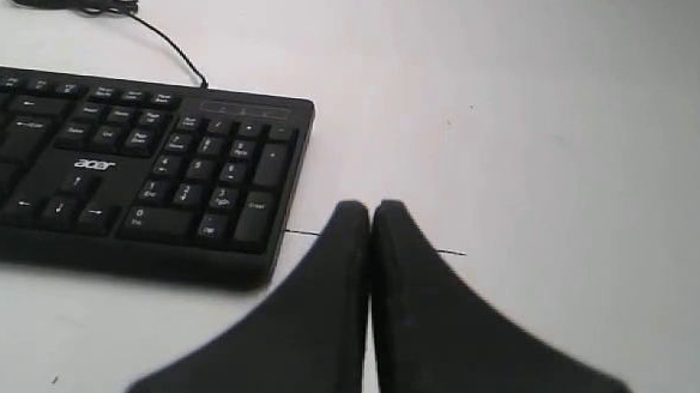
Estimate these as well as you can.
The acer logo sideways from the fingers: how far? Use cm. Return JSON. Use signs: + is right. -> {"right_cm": -16}
